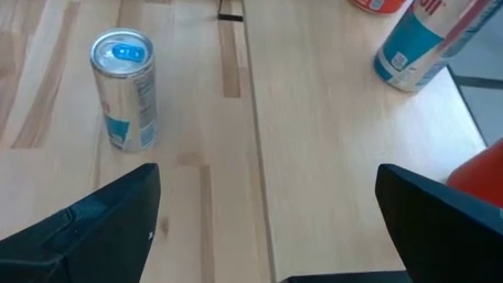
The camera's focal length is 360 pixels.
Any idea how wide the slim can at (121,49) is? Roughly is fine. Spell it out.
Five centimetres.
Depth reading at the slim can at (121,49)? Roughly is fine. Spell it out.
Thirty centimetres.
